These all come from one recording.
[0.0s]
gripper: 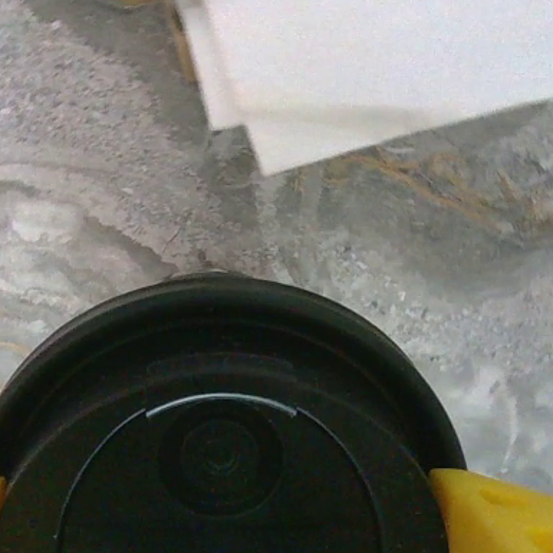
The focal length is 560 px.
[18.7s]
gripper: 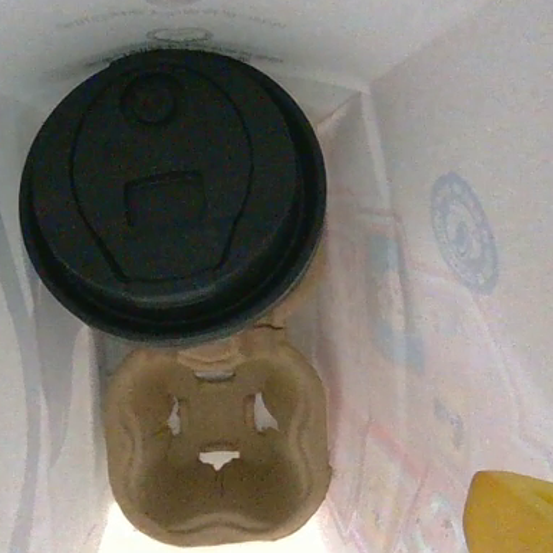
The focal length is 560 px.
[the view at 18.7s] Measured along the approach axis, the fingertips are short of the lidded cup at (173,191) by 8 cm.
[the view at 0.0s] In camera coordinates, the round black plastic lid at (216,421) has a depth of 8 cm.
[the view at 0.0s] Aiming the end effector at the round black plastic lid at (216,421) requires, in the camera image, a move up.
